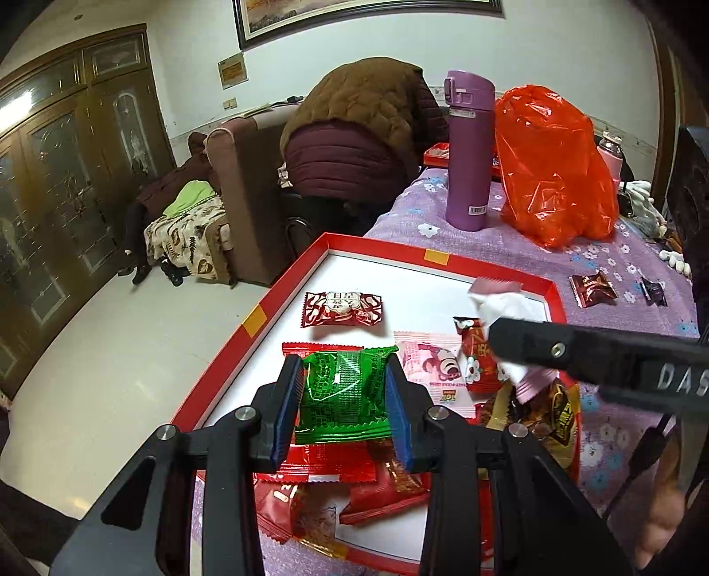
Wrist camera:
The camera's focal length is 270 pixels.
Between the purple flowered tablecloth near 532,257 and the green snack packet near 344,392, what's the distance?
approximately 28 centimeters
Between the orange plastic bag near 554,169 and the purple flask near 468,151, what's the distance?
approximately 14 centimeters
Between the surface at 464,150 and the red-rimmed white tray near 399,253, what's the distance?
approximately 16 centimeters
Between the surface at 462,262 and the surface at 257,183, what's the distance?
approximately 110 centimeters
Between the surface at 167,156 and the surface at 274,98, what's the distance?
approximately 151 centimeters
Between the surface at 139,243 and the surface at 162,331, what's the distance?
approximately 87 centimeters
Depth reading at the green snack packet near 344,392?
approximately 10 centimeters
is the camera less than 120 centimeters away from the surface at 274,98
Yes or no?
no
